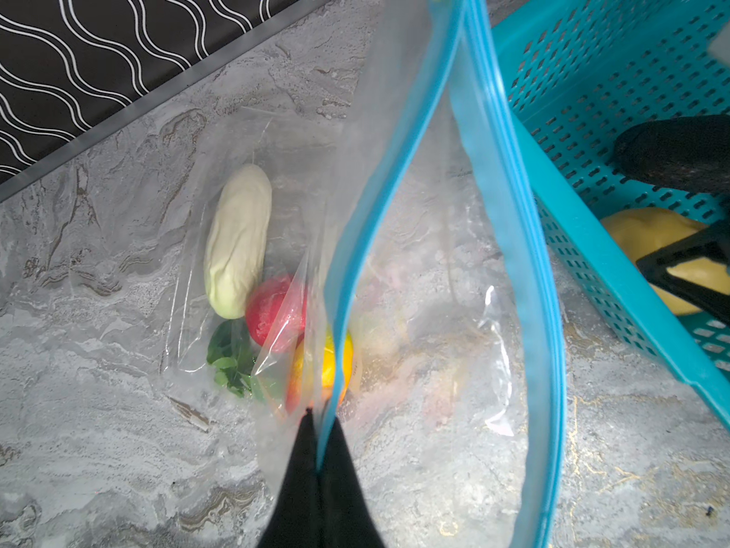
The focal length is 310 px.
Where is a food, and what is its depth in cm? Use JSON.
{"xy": [238, 232], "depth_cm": 26.2}
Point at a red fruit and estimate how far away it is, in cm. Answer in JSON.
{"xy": [269, 305], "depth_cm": 26.5}
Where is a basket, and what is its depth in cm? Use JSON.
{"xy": [605, 65], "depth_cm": 26.5}
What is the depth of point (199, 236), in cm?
31.2
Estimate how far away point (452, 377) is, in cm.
26.3
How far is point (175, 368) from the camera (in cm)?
30.1
